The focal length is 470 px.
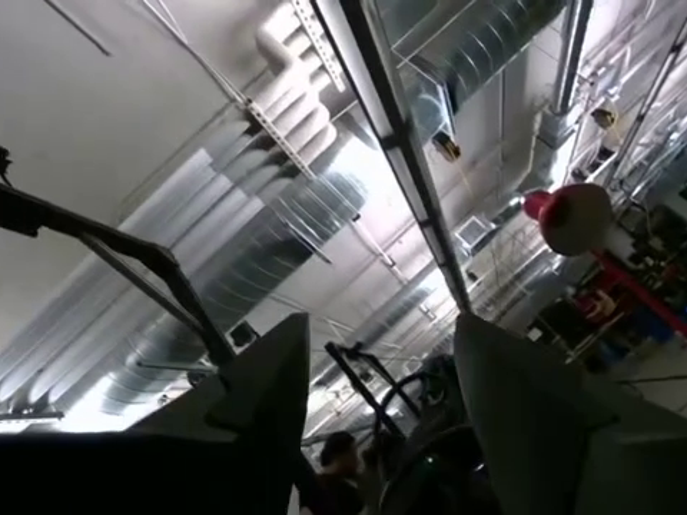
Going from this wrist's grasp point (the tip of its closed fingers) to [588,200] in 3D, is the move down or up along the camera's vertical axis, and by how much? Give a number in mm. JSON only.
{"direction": "up", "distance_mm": 107}

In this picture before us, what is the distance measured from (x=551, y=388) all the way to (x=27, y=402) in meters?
3.013

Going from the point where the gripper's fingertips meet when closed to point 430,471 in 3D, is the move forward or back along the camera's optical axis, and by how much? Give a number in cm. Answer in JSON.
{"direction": "forward", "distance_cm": 23.8}

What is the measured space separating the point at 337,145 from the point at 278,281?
1.084m

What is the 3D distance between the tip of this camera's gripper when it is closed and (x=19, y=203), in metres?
0.778

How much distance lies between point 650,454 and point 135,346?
2.964 m

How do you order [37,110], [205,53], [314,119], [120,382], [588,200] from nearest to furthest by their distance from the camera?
[588,200] < [37,110] < [205,53] < [314,119] < [120,382]

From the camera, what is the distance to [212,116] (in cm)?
222.0

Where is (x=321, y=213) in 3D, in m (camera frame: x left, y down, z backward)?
(0.144, -0.284, -3.028)

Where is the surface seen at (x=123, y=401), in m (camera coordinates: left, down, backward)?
(1.382, 0.904, -2.924)

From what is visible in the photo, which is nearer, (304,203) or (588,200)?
(588,200)

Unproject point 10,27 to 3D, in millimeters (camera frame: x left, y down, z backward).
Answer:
(1124, -776, -1556)

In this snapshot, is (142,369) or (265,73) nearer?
(265,73)

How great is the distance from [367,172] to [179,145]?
1239mm

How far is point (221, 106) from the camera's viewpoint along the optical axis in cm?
221.3

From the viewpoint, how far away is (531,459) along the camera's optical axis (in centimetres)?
7.2

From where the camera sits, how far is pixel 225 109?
2.237 meters

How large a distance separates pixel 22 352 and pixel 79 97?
1278mm

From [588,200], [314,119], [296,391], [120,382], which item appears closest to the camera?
[296,391]

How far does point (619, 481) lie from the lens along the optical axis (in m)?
0.052

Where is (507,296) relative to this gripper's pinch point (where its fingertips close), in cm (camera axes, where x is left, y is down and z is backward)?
(-189.5, 43.8, -529.9)

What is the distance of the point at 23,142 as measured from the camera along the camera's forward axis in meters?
1.804

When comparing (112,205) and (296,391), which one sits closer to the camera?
(296,391)

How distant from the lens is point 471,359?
94 millimetres

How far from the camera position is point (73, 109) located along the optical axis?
1832 mm

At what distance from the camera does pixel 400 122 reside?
2.316 meters

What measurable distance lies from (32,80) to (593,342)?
5.433 meters
